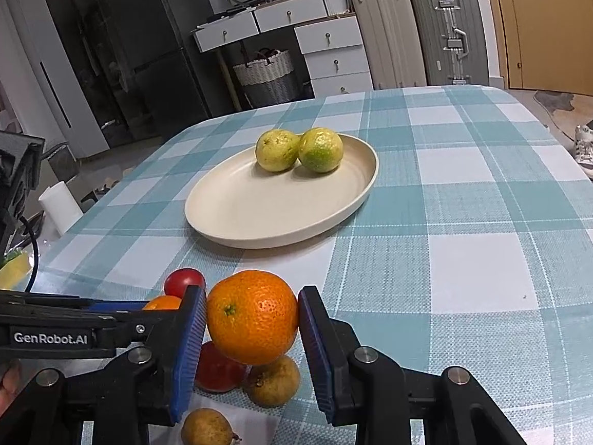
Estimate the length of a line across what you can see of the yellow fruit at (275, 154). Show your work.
True size ≈ 5.0 cm
Edge pixels: (273, 172), (280, 129)
Size in the image = √((280 - 273)² + (172 - 129)²) = 44 px
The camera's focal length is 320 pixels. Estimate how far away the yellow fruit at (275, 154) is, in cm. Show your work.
Distance from the camera = focal length · true size / size in the image = 320 · 5.0 / 44 = 36.4 cm
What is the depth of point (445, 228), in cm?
21.2
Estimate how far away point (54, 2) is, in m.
1.900
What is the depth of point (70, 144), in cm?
299.8
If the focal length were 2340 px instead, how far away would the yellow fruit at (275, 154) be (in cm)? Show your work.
Distance from the camera = focal length · true size / size in the image = 2340 · 5.0 / 44 = 265.9 cm
